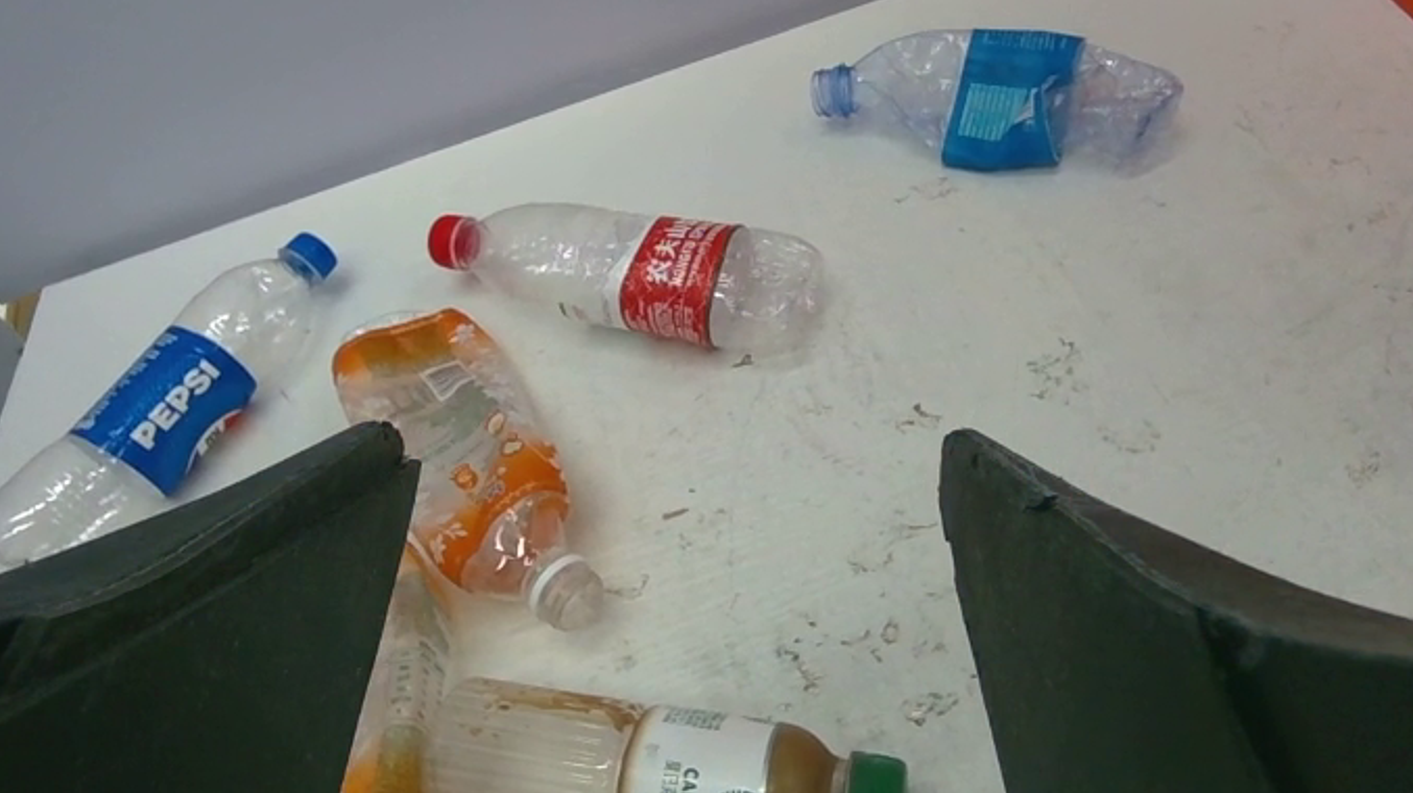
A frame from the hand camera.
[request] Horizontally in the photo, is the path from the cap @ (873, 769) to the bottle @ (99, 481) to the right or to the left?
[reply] left
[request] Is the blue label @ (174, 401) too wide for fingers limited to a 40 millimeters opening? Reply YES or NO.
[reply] YES
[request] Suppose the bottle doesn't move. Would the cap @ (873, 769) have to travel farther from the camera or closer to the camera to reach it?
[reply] farther
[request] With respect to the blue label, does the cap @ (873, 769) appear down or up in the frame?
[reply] down
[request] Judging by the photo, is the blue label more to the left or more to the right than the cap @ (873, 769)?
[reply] left
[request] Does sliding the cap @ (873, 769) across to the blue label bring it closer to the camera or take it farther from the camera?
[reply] farther
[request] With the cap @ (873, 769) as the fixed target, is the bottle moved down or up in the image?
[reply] down
